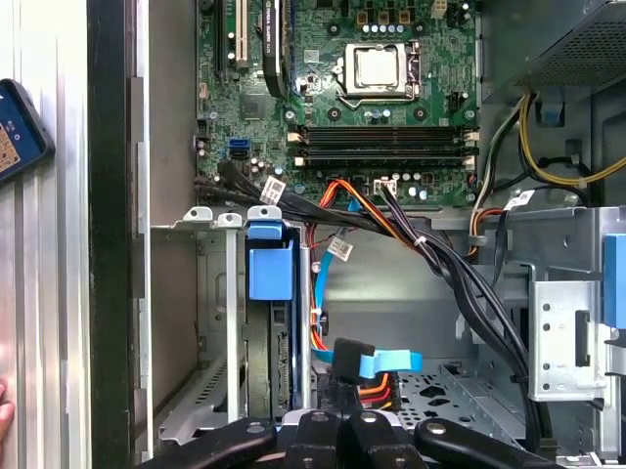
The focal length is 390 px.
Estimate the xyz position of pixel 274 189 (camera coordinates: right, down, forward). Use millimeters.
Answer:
(-27, -34, 265)

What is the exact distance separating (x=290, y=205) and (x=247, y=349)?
106 millimetres

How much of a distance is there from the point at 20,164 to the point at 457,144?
1.263ft

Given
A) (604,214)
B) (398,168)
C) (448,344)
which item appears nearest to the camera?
(604,214)

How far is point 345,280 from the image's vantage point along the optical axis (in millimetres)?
355

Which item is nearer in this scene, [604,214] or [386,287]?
[604,214]

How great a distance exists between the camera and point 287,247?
0.204 meters

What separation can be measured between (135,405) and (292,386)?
7.8 centimetres

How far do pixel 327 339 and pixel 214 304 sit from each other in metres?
0.107

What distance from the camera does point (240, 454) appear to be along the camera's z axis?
0.320 feet

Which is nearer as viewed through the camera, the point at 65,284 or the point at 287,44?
the point at 287,44

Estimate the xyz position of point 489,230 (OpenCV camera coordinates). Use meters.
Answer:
(0.140, -0.007, 0.307)

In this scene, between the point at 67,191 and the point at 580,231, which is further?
the point at 67,191

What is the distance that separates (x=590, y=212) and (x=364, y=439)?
6.96 inches

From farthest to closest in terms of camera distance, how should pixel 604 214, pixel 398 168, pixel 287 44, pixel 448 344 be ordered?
1. pixel 448 344
2. pixel 398 168
3. pixel 287 44
4. pixel 604 214

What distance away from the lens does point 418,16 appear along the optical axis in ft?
1.101

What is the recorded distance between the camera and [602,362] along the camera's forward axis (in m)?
0.193

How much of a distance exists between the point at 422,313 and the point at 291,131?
0.199 meters

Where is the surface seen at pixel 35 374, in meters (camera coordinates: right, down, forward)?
(-0.260, 0.128, 0.359)

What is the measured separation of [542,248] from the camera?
9.51 inches

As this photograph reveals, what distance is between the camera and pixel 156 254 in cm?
25.7

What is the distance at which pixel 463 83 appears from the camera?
0.337m

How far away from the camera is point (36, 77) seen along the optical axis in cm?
35.4
